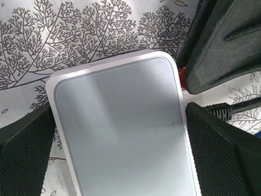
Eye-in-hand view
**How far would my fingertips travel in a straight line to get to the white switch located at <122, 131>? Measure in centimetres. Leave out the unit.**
1.5

